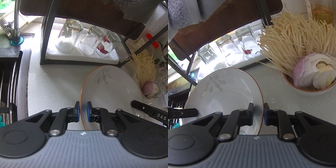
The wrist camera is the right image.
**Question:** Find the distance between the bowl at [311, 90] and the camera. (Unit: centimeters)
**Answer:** The bowl at [311, 90] sits about 15.3 centimeters away.

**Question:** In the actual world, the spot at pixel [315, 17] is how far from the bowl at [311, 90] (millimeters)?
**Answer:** Around 255 millimeters.

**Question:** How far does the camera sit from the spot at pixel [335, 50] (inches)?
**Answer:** Depth: 5.9 inches.

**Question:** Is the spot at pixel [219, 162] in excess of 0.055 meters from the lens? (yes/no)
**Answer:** no

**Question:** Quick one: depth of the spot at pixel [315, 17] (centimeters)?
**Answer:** Looks like 24.4 centimeters.

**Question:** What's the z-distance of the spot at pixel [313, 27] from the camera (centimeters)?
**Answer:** 16.2 centimeters or so.

